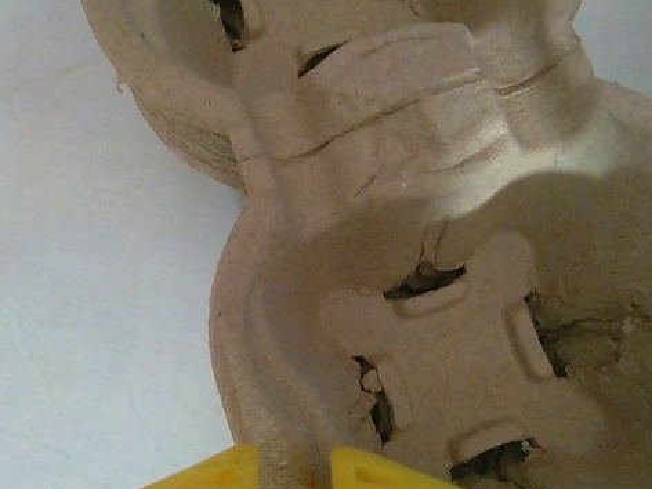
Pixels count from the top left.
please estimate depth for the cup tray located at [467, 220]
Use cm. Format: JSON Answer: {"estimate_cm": 12.4}
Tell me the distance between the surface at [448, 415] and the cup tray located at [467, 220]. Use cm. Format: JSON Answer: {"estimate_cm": 4.4}
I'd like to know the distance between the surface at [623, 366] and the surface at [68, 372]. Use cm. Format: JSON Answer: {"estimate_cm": 14.7}
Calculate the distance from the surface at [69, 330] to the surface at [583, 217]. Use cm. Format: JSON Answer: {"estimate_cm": 14.3}
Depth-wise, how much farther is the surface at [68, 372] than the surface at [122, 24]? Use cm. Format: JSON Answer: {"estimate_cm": 4.4}
